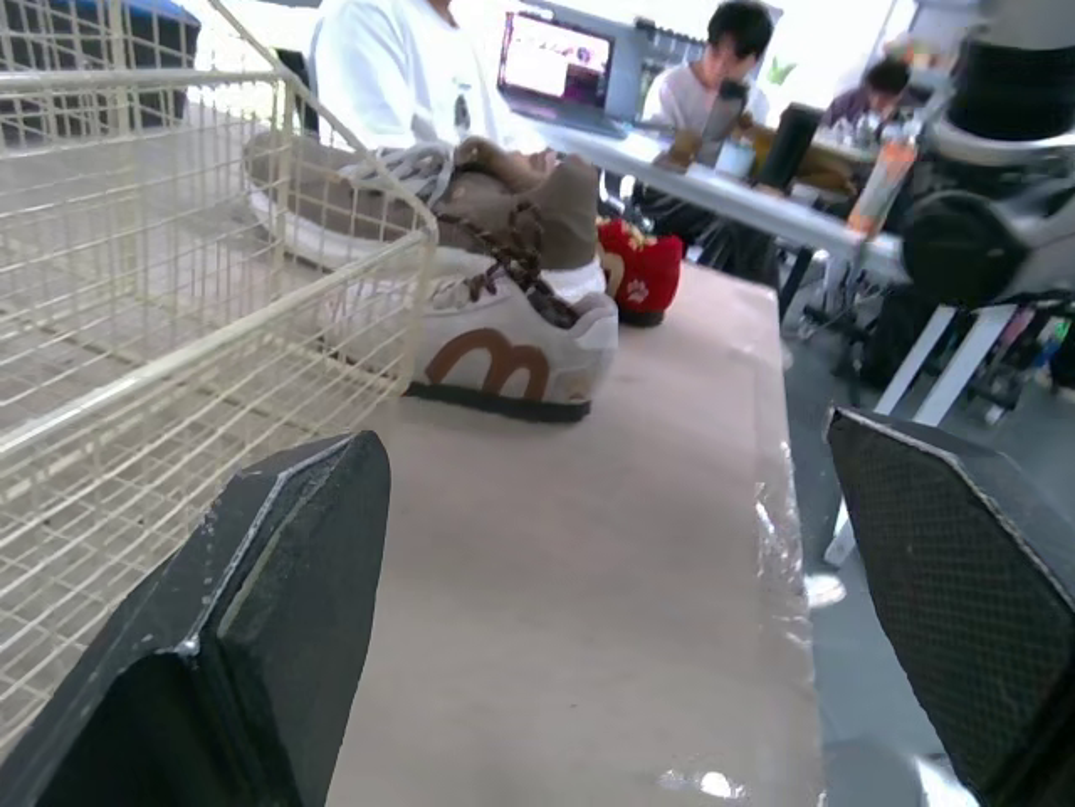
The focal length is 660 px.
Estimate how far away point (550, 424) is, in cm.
37.9
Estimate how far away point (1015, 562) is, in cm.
6.2
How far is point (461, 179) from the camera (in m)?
0.475
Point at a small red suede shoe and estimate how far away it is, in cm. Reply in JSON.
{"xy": [640, 264], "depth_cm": 51.3}
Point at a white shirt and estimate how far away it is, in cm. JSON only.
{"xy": [393, 68], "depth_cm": 92.2}
